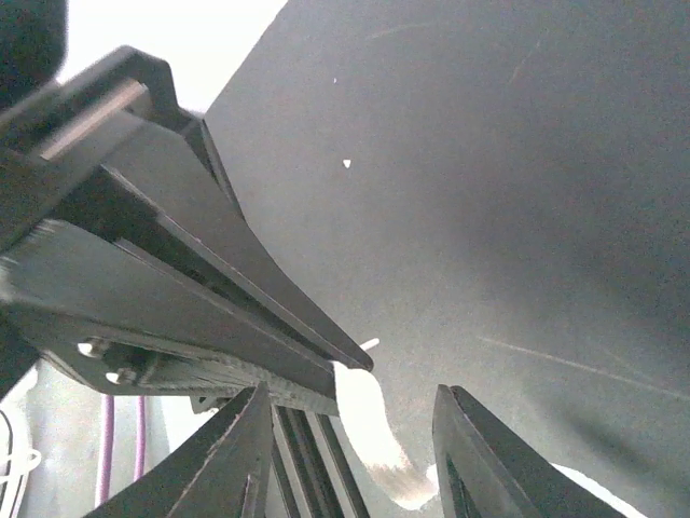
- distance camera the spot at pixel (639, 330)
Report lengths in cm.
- 18.0 cm
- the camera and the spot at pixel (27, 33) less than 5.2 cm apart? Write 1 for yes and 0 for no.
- 0
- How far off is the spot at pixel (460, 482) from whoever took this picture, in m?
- 0.078 m
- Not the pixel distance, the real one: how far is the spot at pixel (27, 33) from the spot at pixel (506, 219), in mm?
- 216 mm
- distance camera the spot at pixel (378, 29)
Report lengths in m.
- 0.346 m
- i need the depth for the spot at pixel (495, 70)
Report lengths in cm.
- 26.3 cm
